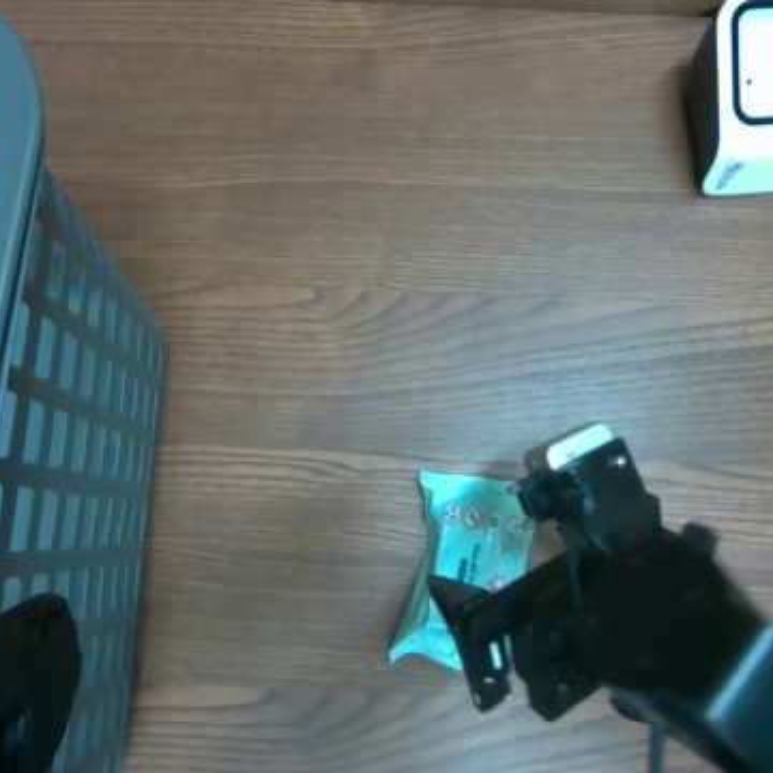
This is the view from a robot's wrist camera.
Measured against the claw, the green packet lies right.
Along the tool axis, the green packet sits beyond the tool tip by 0.31 metres.
